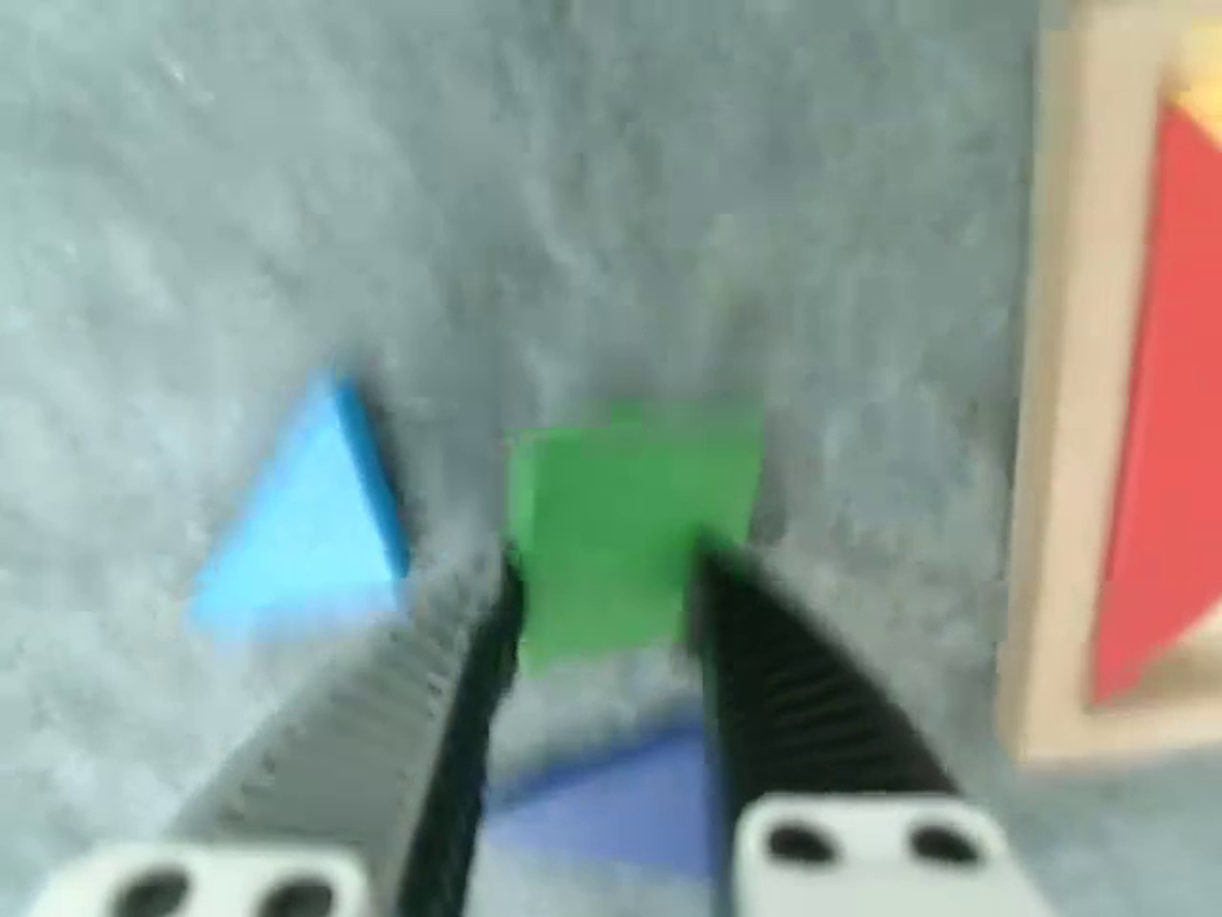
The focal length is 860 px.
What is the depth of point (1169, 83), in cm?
9.5
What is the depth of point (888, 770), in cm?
8.3
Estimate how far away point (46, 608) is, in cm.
12.9
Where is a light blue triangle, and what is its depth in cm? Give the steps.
Location: (308, 537)
Endpoints: (252, 485), (406, 574)
Span in pixels = sqrt((406 - 252)**2 + (574 - 485)**2) = 178 px
Actual span ~ 2.5 cm
Distance = focal length * actual span / span in pixels = 860 * 2.5 / 178 = 12.1 cm
